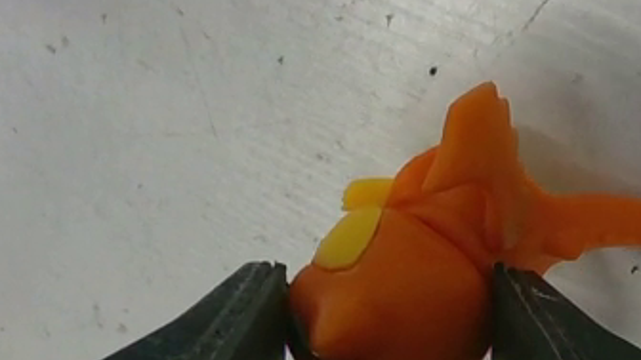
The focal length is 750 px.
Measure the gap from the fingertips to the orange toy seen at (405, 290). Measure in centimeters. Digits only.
1.9
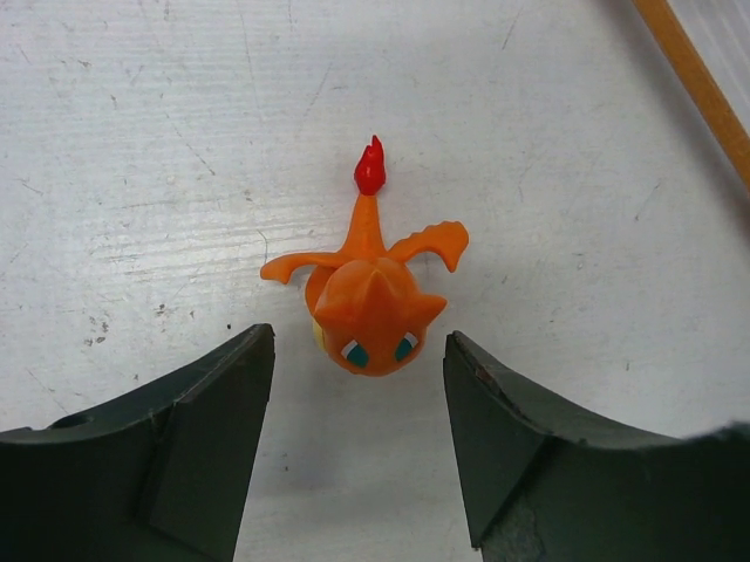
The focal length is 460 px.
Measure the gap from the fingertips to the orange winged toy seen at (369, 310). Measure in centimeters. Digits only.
1.8
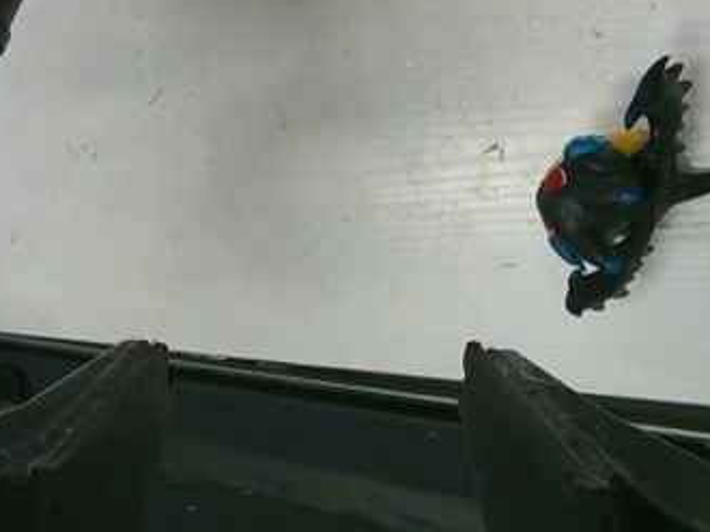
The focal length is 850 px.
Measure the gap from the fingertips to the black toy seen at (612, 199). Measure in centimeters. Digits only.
15.7
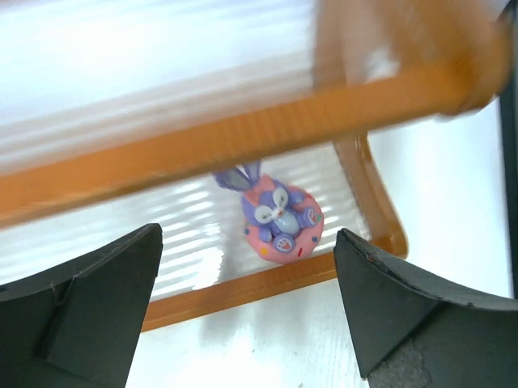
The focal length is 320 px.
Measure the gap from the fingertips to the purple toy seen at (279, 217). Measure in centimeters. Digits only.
8.9
